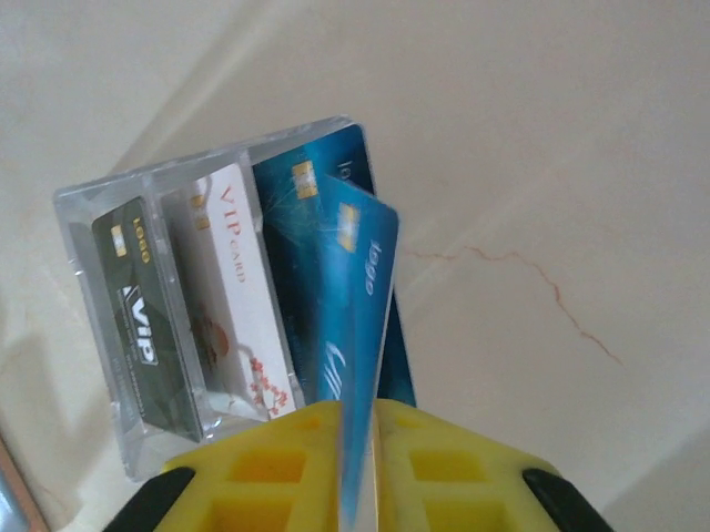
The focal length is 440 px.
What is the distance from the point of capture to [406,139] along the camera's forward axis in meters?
0.187

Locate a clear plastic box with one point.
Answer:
(100, 299)

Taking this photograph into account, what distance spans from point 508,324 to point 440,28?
5.18 inches

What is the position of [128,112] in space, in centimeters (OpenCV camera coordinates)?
(-9.5, -6.5, 18.2)

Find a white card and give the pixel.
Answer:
[227,288]

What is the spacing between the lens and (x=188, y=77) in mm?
181

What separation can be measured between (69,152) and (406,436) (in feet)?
0.608

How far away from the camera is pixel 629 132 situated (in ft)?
0.623

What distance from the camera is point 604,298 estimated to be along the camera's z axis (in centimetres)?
19.6

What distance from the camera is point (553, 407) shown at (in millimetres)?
199

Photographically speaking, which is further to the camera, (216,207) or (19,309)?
(19,309)

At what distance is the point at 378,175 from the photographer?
187mm

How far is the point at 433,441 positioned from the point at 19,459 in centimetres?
20.9

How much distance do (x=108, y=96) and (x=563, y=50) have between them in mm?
194

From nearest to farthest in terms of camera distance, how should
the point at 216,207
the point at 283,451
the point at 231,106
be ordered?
1. the point at 283,451
2. the point at 216,207
3. the point at 231,106

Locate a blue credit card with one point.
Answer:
[350,321]

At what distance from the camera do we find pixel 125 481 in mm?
194

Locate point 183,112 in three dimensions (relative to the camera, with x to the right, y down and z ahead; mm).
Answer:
(-71, -65, 182)

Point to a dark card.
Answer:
[139,321]

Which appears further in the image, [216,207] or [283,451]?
[216,207]

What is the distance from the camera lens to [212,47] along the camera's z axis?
181mm
